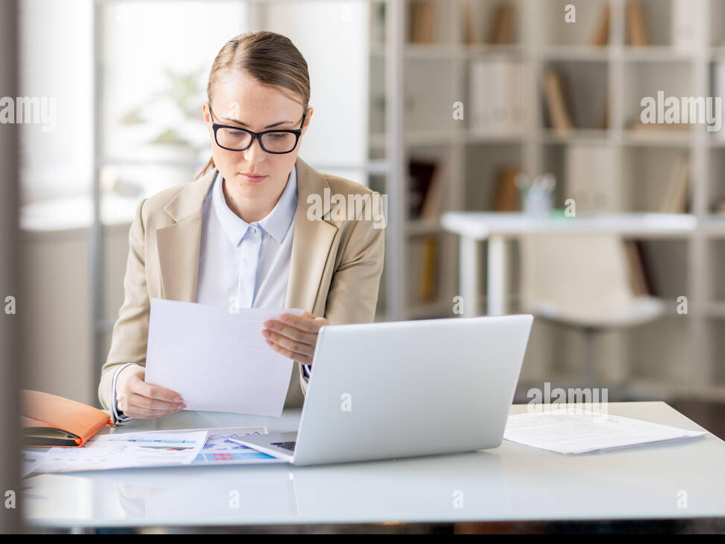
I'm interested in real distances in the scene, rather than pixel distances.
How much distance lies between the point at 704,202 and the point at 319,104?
7.73 feet

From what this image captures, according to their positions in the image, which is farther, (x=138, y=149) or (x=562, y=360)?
(x=562, y=360)

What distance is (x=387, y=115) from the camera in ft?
9.92

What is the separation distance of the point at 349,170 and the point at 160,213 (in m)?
1.35

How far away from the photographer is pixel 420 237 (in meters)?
4.94

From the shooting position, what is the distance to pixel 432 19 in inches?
187

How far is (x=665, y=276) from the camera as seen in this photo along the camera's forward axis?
201 inches

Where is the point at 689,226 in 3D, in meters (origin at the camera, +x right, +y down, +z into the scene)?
(1.32, -0.18, 4.10)

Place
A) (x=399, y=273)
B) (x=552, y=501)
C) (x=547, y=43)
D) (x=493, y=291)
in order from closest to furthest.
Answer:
(x=552, y=501), (x=399, y=273), (x=493, y=291), (x=547, y=43)

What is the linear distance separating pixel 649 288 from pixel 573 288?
1.88ft

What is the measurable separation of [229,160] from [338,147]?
143 centimetres

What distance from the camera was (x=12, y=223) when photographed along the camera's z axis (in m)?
0.37

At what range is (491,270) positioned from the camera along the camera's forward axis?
4.15 meters

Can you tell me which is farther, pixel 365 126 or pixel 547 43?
pixel 547 43

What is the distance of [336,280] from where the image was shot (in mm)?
1947

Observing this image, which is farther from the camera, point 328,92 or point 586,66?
point 586,66

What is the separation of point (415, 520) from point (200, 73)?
2.40 m

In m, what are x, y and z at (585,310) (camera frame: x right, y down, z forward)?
(0.98, 0.17, 4.47)

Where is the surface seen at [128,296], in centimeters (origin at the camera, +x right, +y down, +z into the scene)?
(-45, 5, 192)

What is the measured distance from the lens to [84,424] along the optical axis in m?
1.48

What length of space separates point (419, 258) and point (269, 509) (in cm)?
374

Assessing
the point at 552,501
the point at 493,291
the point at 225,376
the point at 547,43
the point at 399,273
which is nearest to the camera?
the point at 552,501

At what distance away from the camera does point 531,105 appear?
501 centimetres
